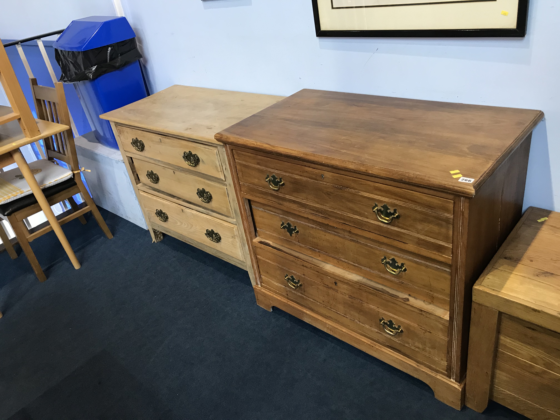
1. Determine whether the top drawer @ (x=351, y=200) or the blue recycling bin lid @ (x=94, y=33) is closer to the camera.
the top drawer
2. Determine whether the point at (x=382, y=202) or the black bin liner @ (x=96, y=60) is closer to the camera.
the point at (x=382, y=202)
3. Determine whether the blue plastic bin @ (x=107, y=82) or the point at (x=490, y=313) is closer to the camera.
the point at (x=490, y=313)
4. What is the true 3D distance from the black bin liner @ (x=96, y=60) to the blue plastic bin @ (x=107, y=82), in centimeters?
~12.9cm
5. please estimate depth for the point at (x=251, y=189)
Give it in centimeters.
~221.6cm
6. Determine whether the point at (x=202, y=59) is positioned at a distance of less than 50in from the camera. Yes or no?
no
